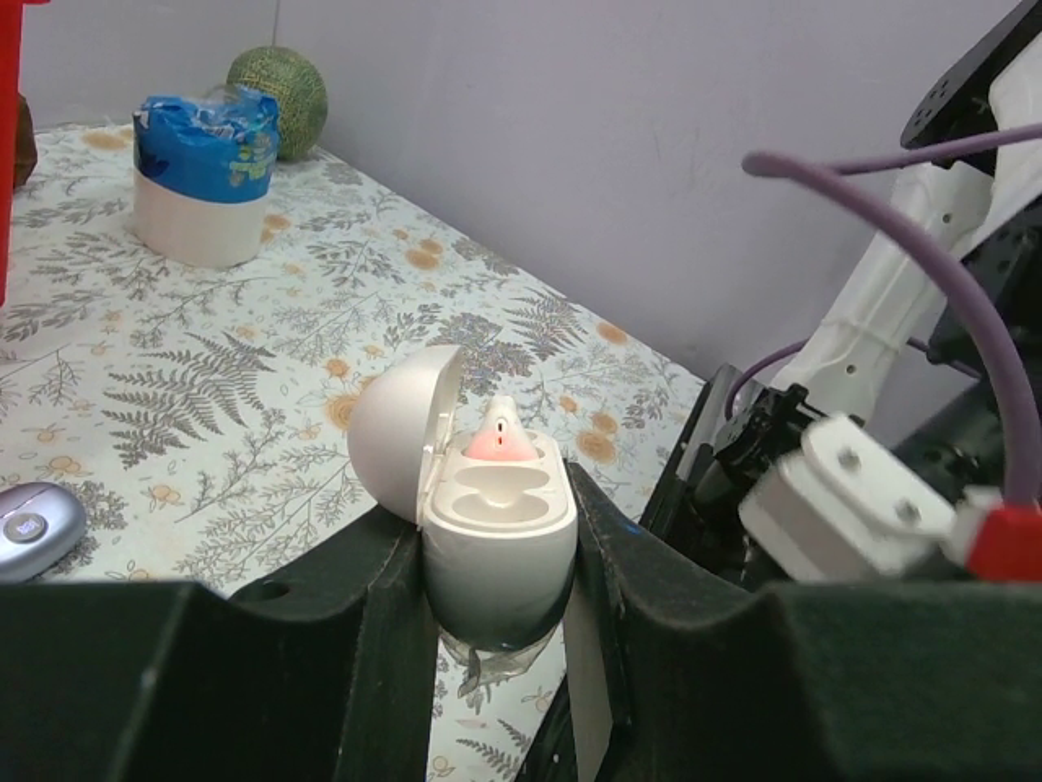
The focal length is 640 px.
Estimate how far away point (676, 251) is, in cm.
75.7
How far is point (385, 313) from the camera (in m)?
0.625
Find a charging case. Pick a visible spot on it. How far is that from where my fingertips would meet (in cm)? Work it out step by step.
Where the fingertips would meet: at (502, 474), depth ~ 14.9 cm
Charging case: at (497, 520), depth ~ 9.8 cm
Ahead = object depth - fingertip depth = 9.8 - 14.9 = -5.1 cm
Right of the fingertips ~ 0.0 cm
Down from the fingertips ~ 0.1 cm
Total distance = sqrt(ahead**2 + right**2 + down**2) = sqrt((-5.1)**2 + 0.0**2 + 0.1**2) = 5.1 cm
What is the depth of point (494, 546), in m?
0.092
